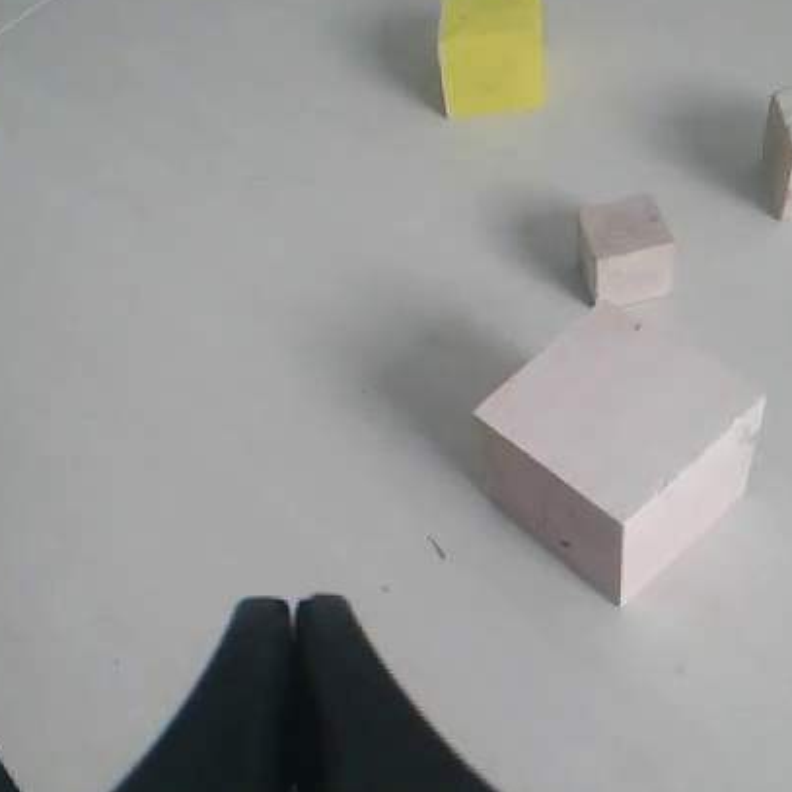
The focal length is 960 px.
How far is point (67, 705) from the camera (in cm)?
46.4
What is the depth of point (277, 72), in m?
0.72
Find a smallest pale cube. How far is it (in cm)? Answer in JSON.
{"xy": [627, 246], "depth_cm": 48.6}
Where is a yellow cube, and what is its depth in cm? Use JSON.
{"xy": [493, 12], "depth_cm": 59.8}
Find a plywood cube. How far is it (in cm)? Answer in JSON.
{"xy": [619, 438], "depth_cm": 37.9}
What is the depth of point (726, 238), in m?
0.52
